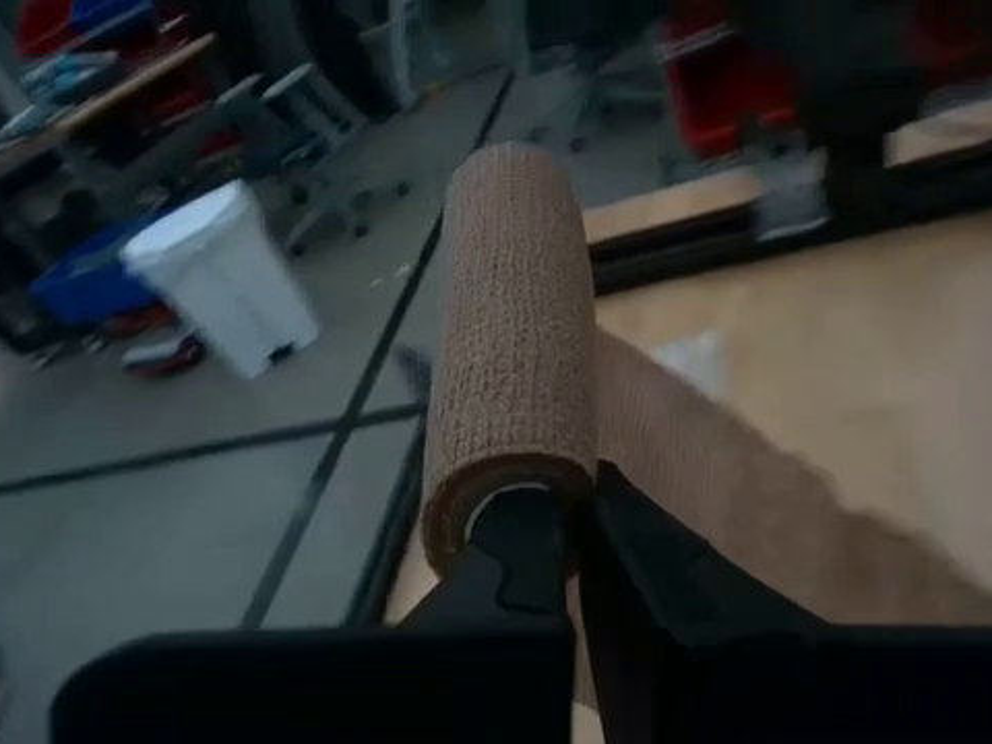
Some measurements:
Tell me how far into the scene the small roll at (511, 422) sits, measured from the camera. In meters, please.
0.095 m.
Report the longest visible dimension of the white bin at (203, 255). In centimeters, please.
65.1 cm.
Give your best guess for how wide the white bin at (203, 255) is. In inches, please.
16.4 in.
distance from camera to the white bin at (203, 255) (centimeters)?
230.4 cm.
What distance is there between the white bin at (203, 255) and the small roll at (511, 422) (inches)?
98.7 in.
